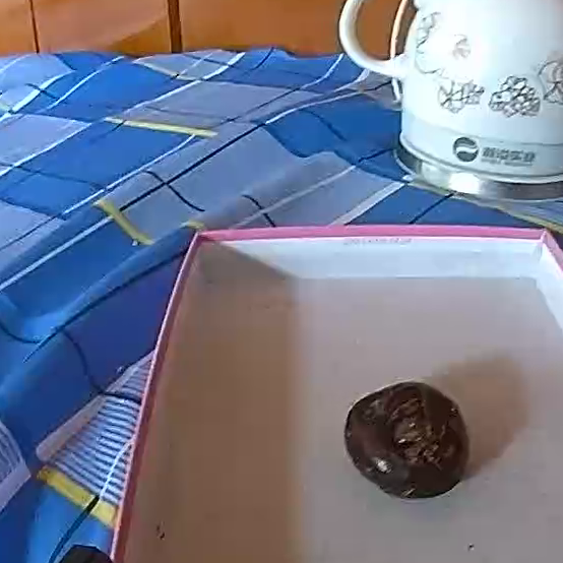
Prompt: How wide should I open the fingers to get around the dark brown fruit in centimetres? A rough figure will do.
Response: 4 cm.

Prompt: Work out whether the dark brown fruit or the white electric kettle is the more distant one.
Response: The white electric kettle.

